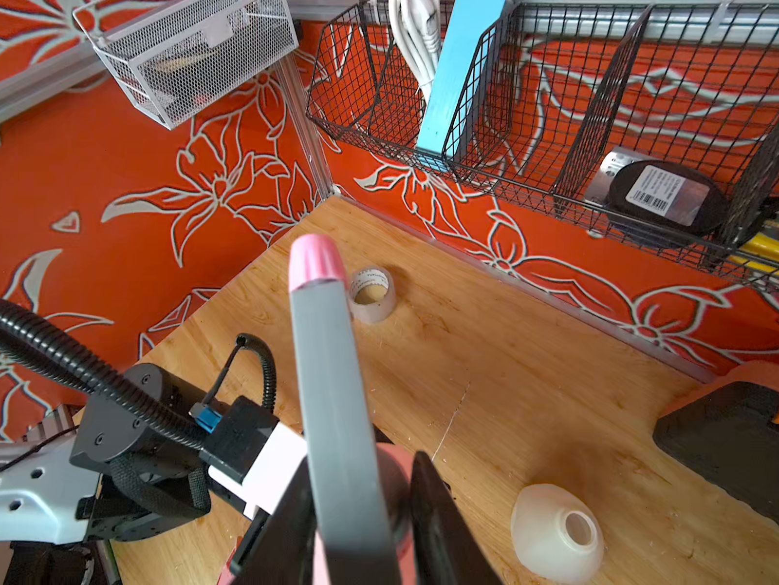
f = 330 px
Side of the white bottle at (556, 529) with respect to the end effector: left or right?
right
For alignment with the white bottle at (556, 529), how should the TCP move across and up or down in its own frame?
6.5 inches right, then 8.6 inches down
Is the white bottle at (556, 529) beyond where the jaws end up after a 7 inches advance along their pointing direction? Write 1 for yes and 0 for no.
0
